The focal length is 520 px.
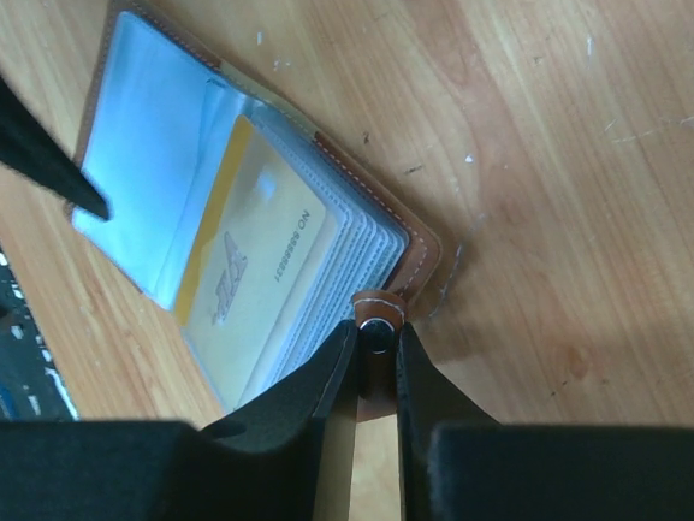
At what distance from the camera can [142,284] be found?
21.3 centimetres

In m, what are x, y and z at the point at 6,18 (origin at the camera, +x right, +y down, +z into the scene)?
(-0.152, -0.109, 0.248)

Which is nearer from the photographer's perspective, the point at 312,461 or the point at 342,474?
the point at 312,461

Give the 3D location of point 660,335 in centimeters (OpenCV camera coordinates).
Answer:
(7.9, 1.9, 12.3)

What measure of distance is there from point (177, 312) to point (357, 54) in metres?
0.115

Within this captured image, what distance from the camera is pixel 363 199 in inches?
5.80

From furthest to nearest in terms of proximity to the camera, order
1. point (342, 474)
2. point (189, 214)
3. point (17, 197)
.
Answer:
point (17, 197) > point (189, 214) > point (342, 474)

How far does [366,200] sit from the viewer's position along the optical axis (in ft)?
0.488

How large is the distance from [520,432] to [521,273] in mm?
114

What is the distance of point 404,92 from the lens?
148mm

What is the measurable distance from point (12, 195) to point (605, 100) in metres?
0.280

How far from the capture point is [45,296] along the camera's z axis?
11.13 inches

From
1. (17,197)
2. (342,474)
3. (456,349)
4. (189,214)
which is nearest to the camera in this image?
(342,474)

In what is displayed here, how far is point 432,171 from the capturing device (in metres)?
0.149

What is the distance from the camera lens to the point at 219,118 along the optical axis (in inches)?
6.72

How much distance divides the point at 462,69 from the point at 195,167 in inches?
3.75

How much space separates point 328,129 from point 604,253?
9.0cm

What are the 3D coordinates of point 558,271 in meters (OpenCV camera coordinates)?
(0.057, 0.003, 0.134)

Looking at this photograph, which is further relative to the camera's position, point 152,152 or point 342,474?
point 152,152

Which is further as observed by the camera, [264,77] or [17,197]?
[17,197]

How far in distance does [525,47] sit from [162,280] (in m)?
0.151

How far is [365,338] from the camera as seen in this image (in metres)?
0.135

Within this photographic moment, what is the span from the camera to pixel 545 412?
14.4 cm
